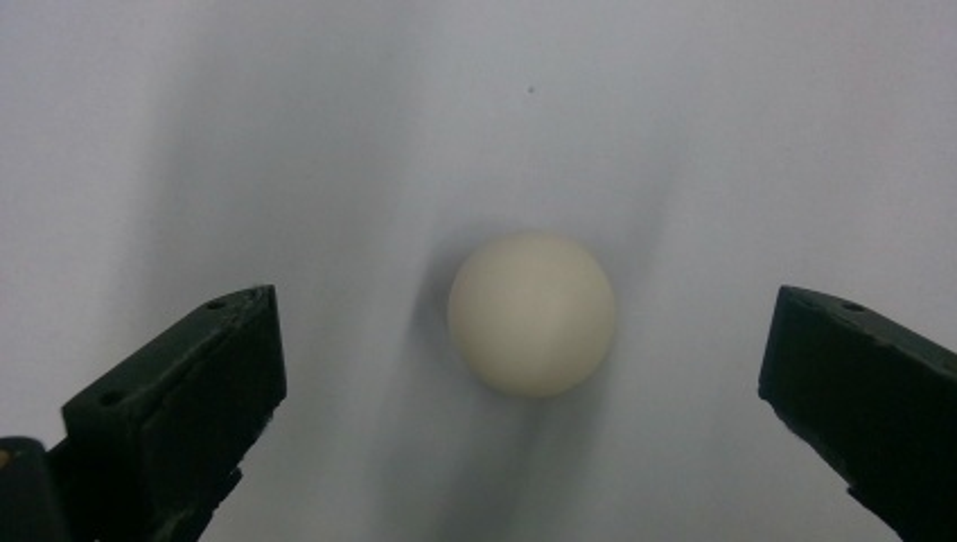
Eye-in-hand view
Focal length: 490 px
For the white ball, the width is 4 centimeters.
